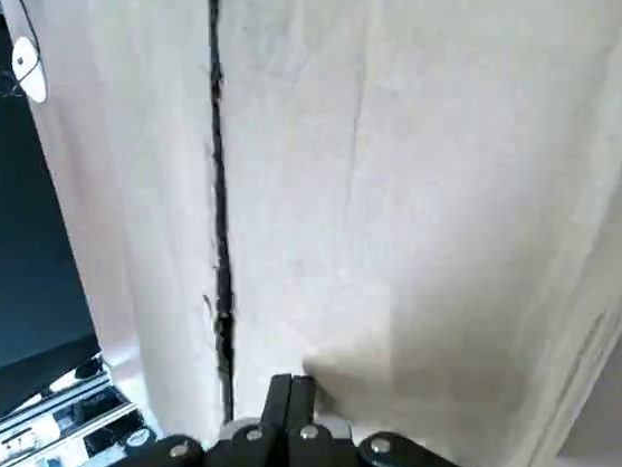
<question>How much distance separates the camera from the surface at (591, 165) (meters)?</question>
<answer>It's roughly 0.093 m from the lens.</answer>
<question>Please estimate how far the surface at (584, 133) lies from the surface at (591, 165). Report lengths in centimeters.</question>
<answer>Roughly 0.7 cm.</answer>
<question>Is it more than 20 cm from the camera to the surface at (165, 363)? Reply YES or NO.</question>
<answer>YES.</answer>
